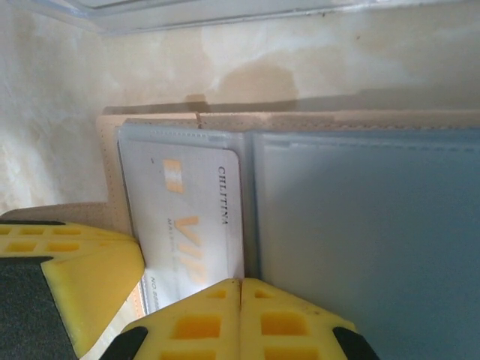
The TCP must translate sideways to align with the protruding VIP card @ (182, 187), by 2.0 centimetres to the left.
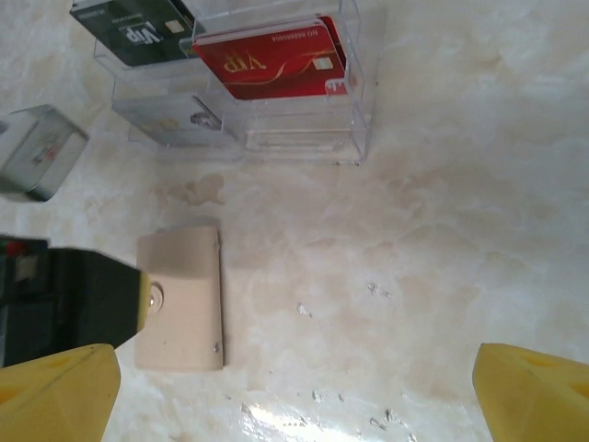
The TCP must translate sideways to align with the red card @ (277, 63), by 1.0 centimetres to the left.
